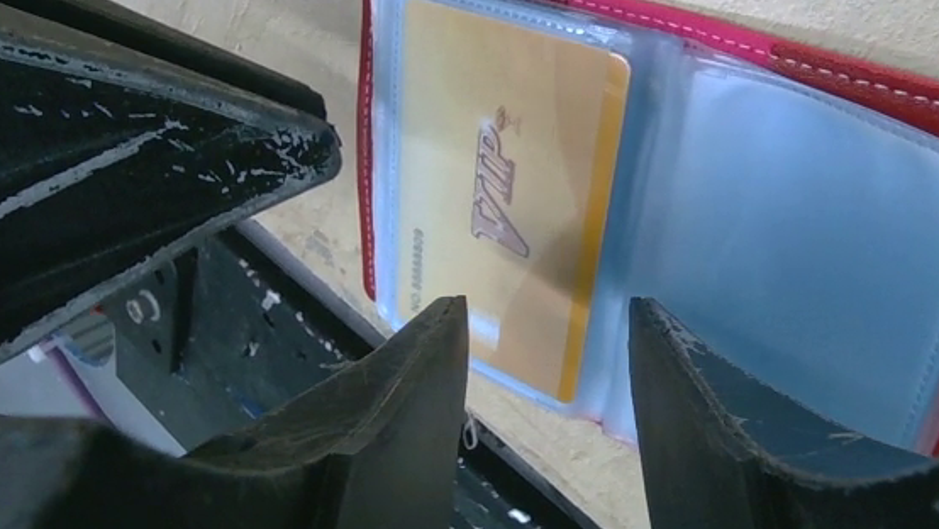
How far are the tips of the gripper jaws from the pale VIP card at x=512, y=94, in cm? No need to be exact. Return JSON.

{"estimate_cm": 5}

